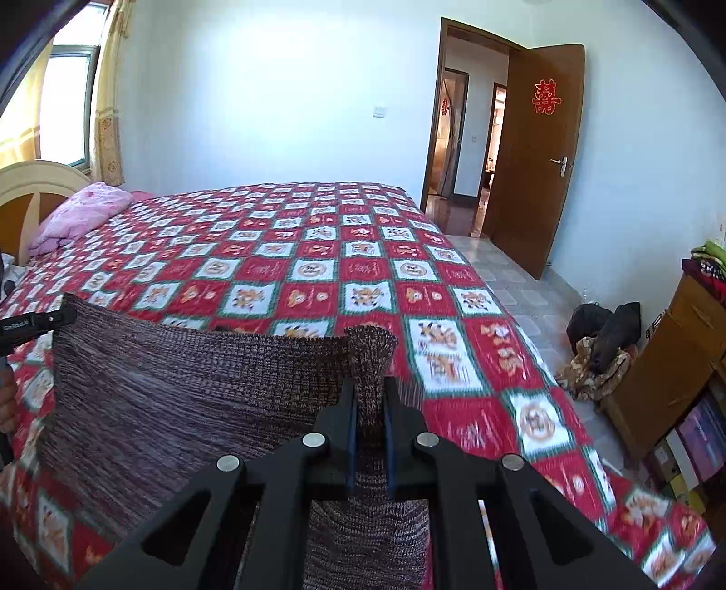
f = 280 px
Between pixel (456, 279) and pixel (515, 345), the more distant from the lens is pixel (456, 279).
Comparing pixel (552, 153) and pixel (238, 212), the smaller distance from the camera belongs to pixel (238, 212).
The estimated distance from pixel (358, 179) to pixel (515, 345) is 2.1 metres.
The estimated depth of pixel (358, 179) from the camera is 2.1 metres.
